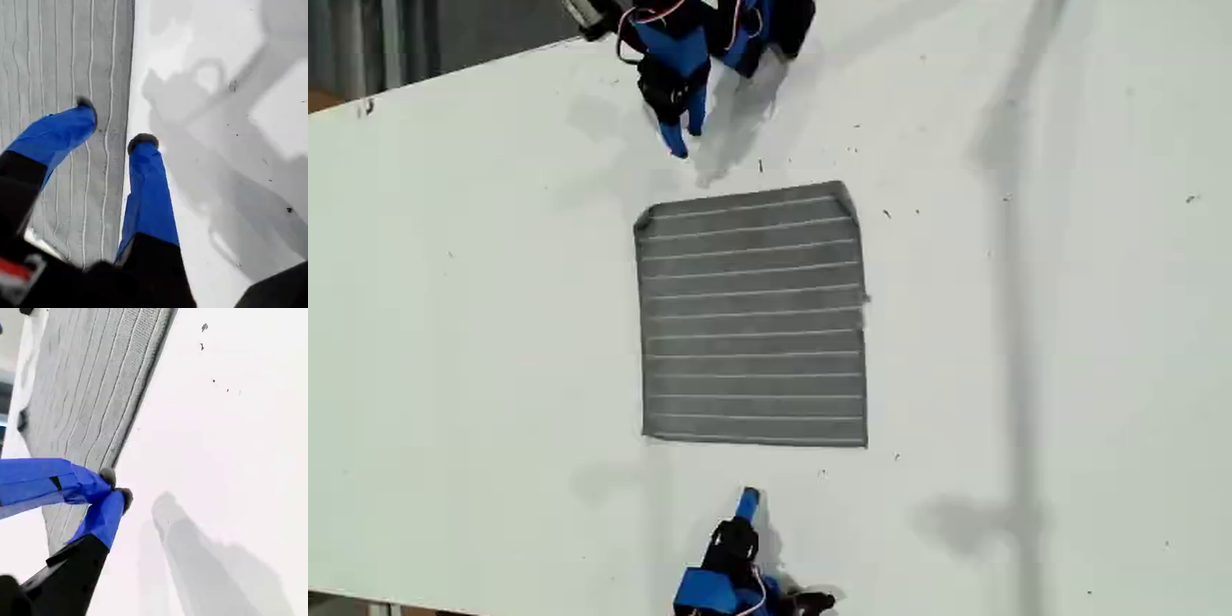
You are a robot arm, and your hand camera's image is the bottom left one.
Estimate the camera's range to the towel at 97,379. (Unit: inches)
around 9.0 inches

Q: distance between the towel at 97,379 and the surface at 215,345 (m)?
around 0.120 meters

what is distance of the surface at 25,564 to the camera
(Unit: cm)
around 34.2 centimeters

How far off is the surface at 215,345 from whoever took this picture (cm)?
around 13.3 centimeters

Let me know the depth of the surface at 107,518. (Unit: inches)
around 4.5 inches

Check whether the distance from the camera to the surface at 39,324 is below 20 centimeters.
no

